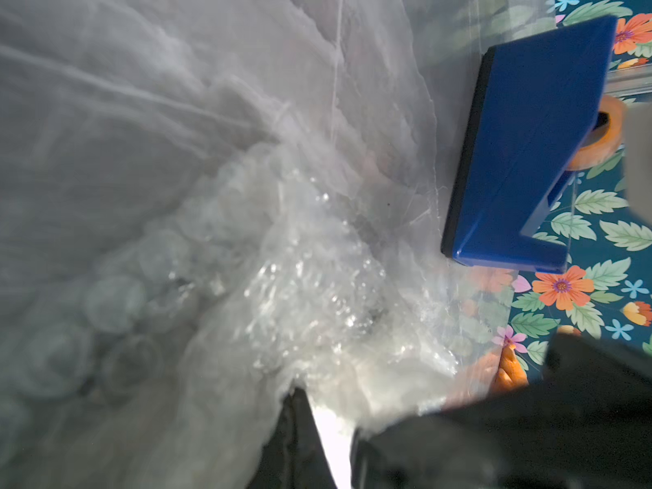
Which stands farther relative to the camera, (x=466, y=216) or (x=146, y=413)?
(x=466, y=216)

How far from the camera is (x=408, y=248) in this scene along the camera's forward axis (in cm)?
16.5

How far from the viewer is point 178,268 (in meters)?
0.065

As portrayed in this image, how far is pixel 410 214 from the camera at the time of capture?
6.40 inches

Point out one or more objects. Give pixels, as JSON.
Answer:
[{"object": "bunched wrap", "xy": [298, 271]}]

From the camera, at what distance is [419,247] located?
17.8cm

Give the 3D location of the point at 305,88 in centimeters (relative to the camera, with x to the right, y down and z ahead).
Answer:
(-0.7, -4.8, 8.9)

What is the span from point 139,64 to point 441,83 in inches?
6.49

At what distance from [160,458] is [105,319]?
0.128 feet

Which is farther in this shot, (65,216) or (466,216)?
(466,216)

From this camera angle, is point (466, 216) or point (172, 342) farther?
point (466, 216)

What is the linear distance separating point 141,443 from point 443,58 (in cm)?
21.2

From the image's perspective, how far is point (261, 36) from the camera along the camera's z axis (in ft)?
0.245

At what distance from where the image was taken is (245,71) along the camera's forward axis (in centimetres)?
7.3

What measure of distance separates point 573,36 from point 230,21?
0.230 metres

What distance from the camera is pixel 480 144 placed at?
0.210 meters

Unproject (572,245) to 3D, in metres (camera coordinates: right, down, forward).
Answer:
(0.521, 0.002, 0.633)

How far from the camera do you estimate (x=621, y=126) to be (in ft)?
0.624
